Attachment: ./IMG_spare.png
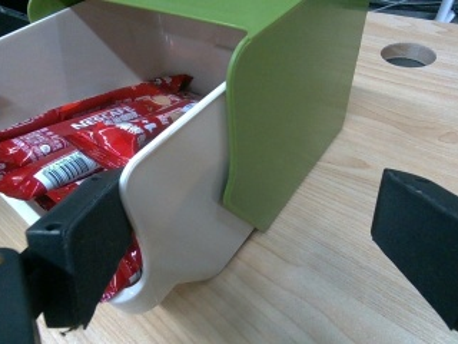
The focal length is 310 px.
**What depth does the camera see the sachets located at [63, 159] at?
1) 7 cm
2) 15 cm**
2) 15 cm

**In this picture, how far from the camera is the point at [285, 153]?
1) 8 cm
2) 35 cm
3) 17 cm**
3) 17 cm

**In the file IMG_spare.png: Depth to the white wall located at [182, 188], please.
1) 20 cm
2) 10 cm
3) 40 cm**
2) 10 cm

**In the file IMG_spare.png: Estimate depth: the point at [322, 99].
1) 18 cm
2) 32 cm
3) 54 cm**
1) 18 cm

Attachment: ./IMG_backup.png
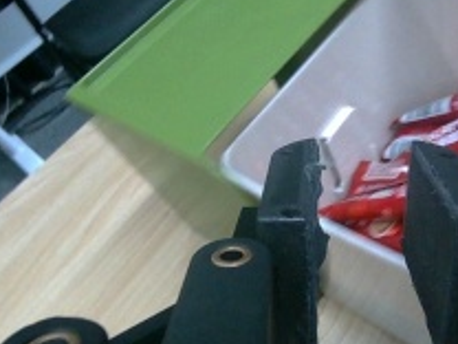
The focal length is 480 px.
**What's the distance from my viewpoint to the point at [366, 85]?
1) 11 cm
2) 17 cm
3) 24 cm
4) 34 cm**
3) 24 cm

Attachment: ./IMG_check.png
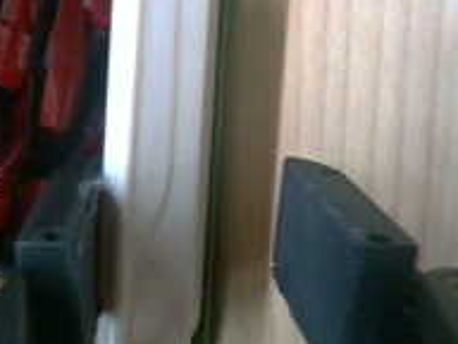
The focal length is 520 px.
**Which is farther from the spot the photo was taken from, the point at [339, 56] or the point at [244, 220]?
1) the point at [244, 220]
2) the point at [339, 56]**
1) the point at [244, 220]

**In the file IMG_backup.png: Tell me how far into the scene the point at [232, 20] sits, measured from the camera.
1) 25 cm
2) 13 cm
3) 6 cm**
1) 25 cm

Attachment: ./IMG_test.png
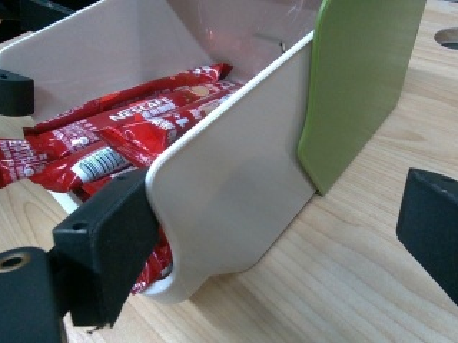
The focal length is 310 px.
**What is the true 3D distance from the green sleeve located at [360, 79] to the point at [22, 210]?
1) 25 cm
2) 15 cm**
1) 25 cm

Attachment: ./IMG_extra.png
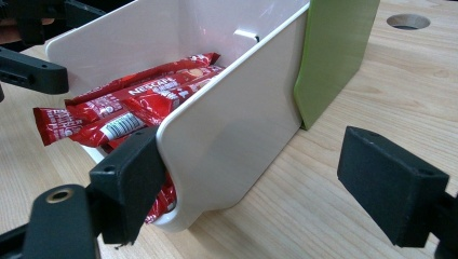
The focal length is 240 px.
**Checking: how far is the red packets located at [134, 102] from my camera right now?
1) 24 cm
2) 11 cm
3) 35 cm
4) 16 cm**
4) 16 cm

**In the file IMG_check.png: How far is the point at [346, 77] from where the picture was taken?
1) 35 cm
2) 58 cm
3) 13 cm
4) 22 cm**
3) 13 cm

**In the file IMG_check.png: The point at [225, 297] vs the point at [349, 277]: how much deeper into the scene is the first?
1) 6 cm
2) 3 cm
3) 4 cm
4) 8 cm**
4) 8 cm

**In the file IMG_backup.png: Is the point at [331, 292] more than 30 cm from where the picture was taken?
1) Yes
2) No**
2) No

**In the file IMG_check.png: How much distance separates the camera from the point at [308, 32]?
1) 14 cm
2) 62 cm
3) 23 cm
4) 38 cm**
1) 14 cm

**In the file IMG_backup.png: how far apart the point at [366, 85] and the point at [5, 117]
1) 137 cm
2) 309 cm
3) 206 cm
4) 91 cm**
3) 206 cm

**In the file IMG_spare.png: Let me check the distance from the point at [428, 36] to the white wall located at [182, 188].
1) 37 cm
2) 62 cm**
1) 37 cm

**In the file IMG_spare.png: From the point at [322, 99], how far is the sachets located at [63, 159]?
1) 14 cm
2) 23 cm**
1) 14 cm

